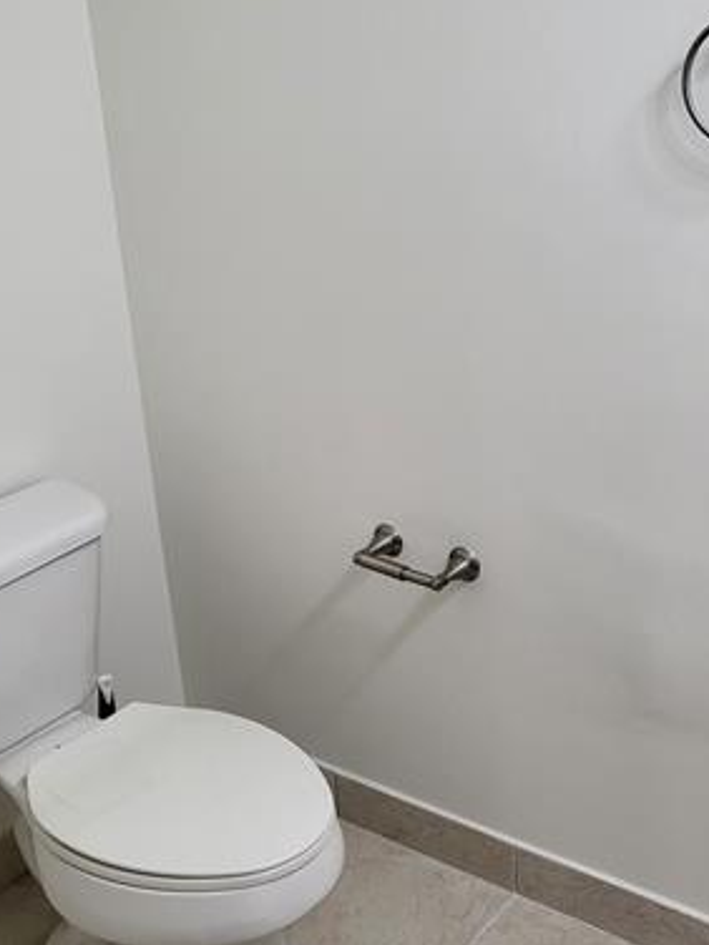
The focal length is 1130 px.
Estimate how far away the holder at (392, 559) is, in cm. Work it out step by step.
Endpoints: (365, 543), (479, 578)
True size ≈ 19.4 cm
Size in the image = √((479 − 365)² + (578 − 543)²) = 119 px
Distance from the camera = focal length × true size ÷ size in the image = 1130 × 19.4 ÷ 119 = 184.2 cm
